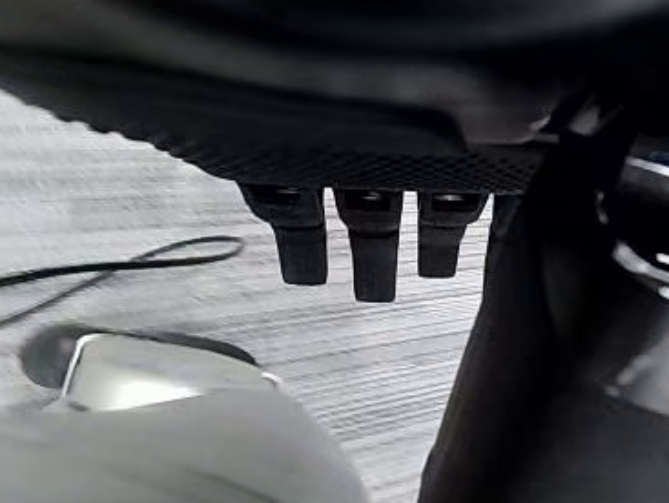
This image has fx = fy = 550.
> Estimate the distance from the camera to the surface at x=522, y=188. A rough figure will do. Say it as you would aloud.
eighty-nine millimetres
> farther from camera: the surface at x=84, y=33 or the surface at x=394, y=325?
the surface at x=394, y=325
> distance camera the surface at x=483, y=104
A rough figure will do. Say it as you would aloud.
sixty-six millimetres
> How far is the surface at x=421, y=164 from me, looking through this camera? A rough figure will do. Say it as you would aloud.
eighty-six millimetres
